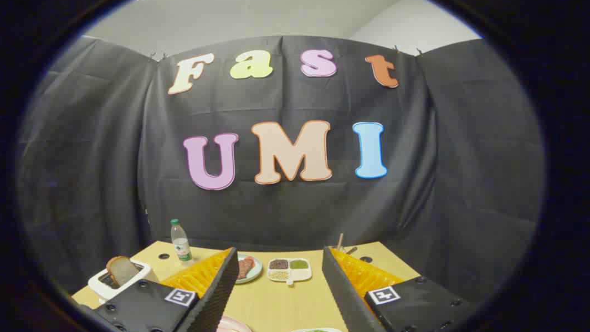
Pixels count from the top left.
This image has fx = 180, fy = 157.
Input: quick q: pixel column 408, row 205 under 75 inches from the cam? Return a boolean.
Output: true
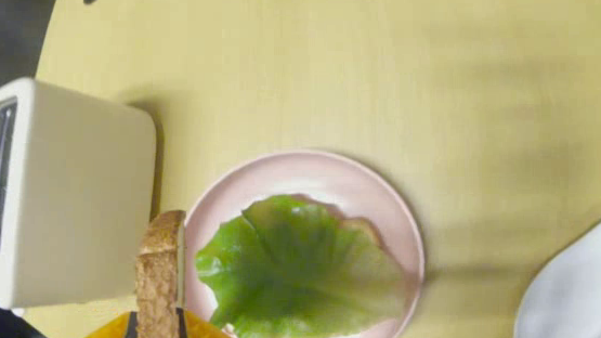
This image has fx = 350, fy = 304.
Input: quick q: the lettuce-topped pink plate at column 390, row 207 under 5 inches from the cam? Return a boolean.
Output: false
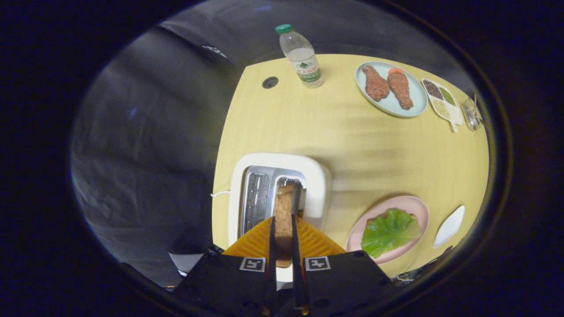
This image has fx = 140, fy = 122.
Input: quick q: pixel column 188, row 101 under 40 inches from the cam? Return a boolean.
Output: true
